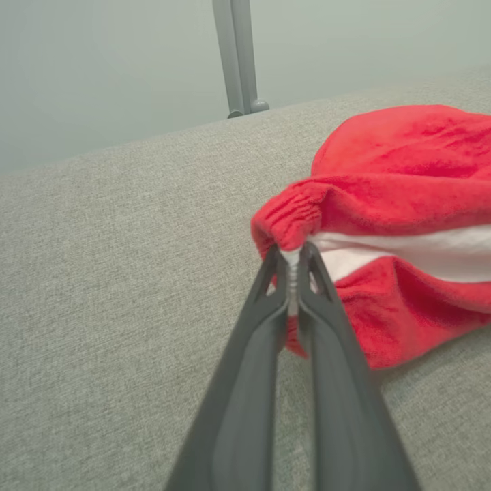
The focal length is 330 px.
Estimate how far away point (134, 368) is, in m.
0.158
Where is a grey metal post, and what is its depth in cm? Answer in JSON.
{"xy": [241, 36], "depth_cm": 60.9}
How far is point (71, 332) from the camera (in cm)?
17.3
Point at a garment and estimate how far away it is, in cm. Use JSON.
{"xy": [468, 224], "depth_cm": 11.9}
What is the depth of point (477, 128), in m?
0.206
